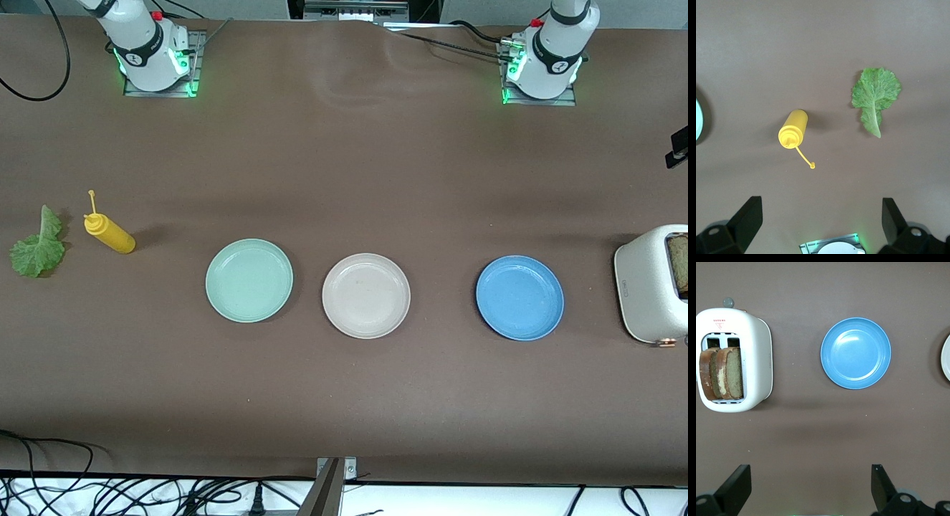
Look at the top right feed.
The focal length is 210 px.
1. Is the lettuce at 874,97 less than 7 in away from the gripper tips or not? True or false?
False.
